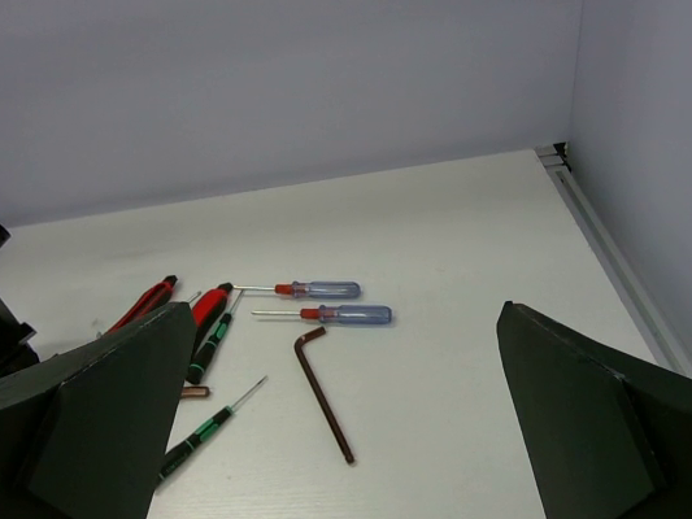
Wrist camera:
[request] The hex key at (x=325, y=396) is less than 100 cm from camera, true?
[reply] Yes
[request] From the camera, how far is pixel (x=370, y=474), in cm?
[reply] 44.0 cm.
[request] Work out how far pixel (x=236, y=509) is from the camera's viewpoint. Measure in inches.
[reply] I'd estimate 17.2 in.
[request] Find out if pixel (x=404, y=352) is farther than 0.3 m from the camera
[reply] Yes
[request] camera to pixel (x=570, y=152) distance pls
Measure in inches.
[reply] It's 30.2 in away.
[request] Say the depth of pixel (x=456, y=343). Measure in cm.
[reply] 52.6 cm.
